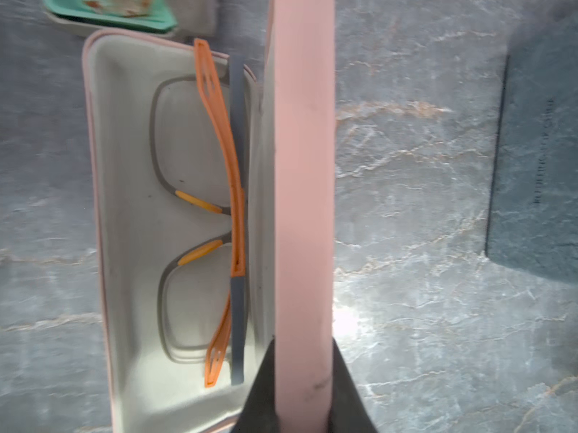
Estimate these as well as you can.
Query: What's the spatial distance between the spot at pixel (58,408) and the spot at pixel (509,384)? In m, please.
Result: Approximately 0.349 m.
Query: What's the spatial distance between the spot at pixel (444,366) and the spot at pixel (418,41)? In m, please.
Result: Approximately 0.241 m.
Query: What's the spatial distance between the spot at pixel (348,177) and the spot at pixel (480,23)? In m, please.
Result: Approximately 0.153 m.
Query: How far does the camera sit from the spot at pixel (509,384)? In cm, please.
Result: Approximately 21.4 cm.
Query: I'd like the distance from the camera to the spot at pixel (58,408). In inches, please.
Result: Approximately 6.3 in.
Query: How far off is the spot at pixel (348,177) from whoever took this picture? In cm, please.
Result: Approximately 17.4 cm.
